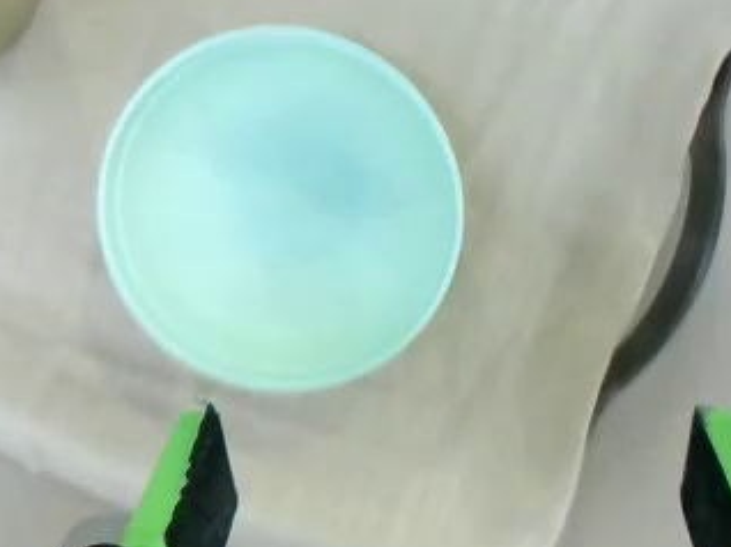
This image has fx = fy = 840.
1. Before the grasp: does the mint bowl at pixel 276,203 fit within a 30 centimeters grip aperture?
yep
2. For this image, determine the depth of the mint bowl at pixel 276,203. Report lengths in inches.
Estimated at 11 inches.
